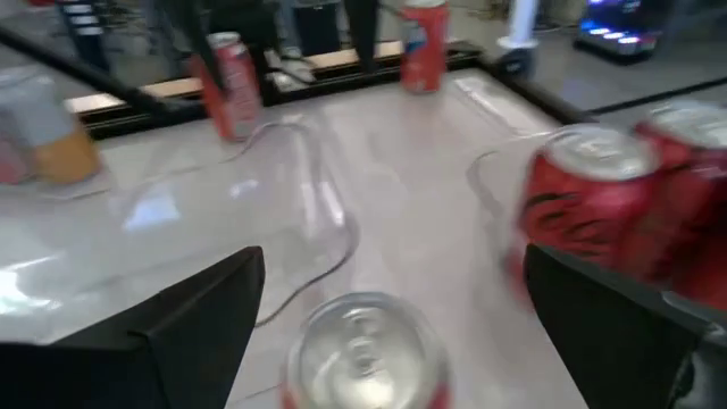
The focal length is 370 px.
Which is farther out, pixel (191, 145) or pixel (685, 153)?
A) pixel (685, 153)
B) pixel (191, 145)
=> B
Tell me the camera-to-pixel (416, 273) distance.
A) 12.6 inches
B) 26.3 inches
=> A
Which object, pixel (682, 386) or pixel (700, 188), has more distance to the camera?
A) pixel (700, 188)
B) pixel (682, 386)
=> A
